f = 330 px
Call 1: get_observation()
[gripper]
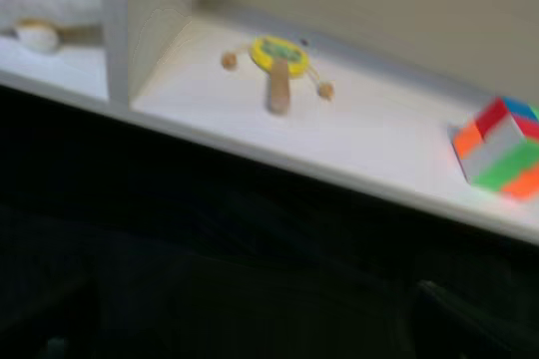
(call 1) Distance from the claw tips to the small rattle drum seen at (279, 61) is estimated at 21.4 cm.
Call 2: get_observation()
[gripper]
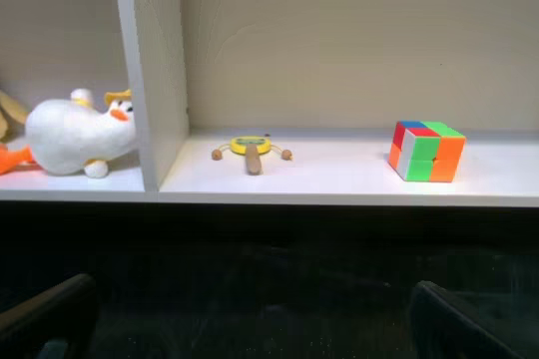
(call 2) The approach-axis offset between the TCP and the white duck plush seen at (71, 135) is 21.5 cm.
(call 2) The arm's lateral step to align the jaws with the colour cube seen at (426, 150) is 16.4 cm right.
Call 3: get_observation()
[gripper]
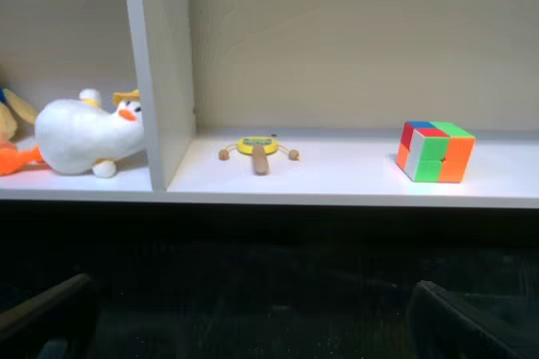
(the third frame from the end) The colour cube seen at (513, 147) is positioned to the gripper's right.
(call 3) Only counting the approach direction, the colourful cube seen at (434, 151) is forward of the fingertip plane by 22.1 cm.
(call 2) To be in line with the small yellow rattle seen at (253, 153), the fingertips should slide 0.6 cm left.
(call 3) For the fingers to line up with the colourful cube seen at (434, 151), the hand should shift 17.0 cm right.
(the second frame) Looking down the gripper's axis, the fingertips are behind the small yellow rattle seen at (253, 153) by 27.4 cm.
